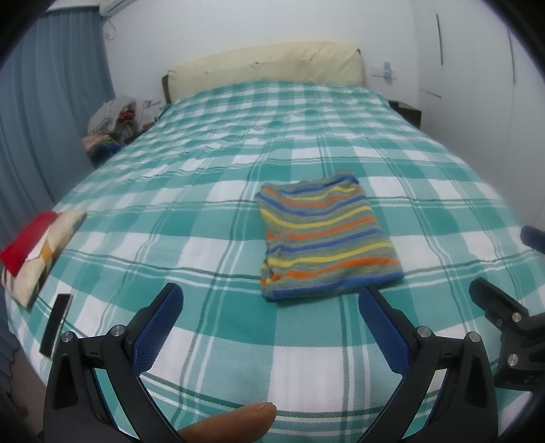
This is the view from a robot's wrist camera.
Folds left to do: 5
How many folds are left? 5 folds
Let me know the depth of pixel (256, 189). around 43.7 centimetres
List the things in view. Bed, striped cloth, robot grippers, phone-like black object, curtain, cupboard, red and cream fabric
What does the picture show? A bedroom seen from above a robot's black grippers, with a folded striped cloth lying on a bed covered in a green and white striped sheet.
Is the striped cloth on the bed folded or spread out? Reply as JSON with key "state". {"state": "folded"}
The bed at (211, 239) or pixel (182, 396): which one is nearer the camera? pixel (182, 396)
